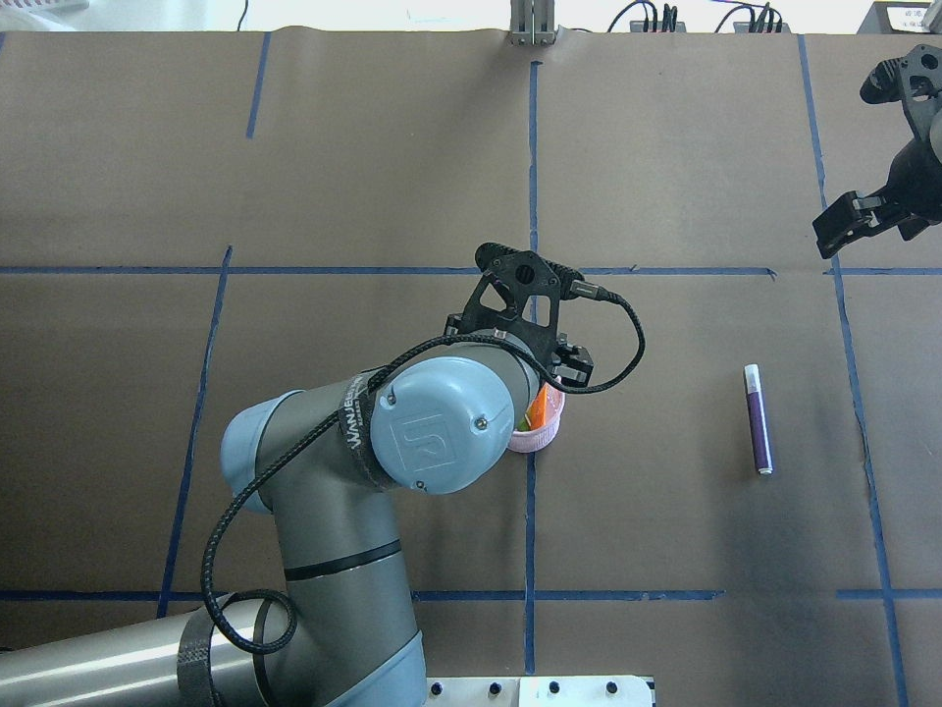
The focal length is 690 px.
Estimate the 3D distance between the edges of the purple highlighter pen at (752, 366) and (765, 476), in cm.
13.5
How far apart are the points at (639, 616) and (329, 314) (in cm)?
52.0
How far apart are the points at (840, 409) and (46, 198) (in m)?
1.075
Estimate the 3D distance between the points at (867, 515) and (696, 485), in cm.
19.9
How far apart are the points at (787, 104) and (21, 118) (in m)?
1.097
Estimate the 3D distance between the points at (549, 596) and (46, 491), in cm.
59.0
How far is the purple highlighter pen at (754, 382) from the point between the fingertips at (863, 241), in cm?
21.3
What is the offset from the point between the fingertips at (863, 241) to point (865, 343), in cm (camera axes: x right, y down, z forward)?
7.5, 10.3, 15.6
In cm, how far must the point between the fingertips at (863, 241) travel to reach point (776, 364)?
20.2
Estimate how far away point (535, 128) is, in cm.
97.7
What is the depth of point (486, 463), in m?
0.395
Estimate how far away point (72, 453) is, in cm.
80.3
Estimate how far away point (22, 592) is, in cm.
75.1
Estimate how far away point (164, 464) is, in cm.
80.2
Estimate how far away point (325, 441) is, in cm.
42.3
